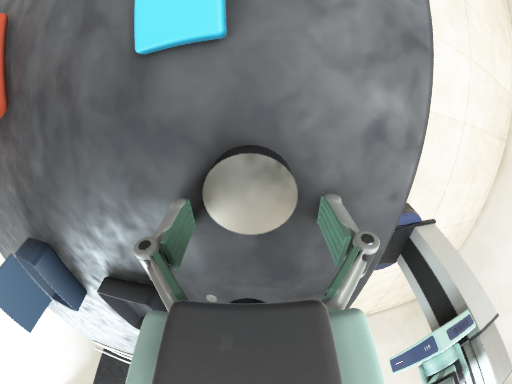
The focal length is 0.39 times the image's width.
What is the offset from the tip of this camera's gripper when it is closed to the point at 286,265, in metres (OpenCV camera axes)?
(0.028, 0.053, 0.034)

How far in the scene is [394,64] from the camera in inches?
3.26

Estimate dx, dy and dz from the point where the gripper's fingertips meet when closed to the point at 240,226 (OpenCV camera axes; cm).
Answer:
(-1.0, 0.8, -1.0)

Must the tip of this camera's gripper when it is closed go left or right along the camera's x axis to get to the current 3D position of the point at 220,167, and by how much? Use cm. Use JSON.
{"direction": "left", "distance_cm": 1.9}

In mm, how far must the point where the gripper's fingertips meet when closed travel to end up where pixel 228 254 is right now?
52

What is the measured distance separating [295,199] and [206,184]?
0.05 metres

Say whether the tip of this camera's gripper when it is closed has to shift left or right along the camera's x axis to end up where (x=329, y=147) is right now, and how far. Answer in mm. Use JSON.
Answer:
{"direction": "right", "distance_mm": 45}

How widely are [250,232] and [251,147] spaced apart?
0.181 feet

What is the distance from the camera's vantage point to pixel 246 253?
0.16 m

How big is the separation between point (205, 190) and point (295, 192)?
0.171 feet

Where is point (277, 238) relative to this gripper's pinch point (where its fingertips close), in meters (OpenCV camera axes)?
(0.017, 0.022, 0.016)

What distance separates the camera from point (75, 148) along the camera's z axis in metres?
0.11

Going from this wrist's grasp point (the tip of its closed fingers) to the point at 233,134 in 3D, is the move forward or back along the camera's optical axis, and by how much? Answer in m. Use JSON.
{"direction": "back", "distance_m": 0.026}

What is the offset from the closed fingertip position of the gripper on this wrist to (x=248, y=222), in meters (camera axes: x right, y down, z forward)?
(-0.004, 0.005, -0.012)

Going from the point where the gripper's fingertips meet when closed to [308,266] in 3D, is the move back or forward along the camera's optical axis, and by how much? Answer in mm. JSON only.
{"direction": "forward", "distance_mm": 36}

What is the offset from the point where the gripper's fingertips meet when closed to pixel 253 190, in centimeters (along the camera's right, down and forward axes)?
(-0.1, -1.5, -2.4)

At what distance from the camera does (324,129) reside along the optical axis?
108 mm

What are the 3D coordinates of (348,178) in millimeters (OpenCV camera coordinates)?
(63, -9, 124)

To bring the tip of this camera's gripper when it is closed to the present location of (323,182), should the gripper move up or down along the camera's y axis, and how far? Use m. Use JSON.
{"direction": "up", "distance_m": 0.020}

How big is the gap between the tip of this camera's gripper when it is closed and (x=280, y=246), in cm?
4.2
